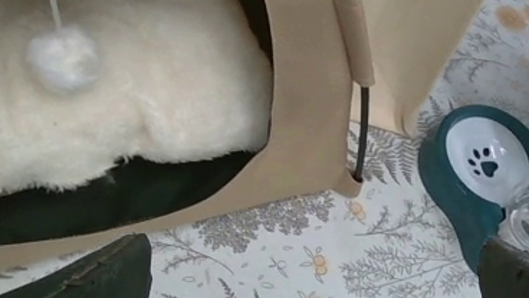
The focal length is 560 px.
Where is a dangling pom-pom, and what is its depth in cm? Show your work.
Position in the image: (65, 62)
Endpoints: (33, 72), (97, 49)
Apparent size = √((97 − 33)² + (72 − 49)²) = 68 px
Real size ≈ 3.8 cm
Distance = focal length × real size / apparent size = 560 × 3.8 / 68 = 31.3 cm
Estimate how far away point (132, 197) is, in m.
0.41
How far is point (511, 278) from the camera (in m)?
0.12
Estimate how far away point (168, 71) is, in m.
0.38
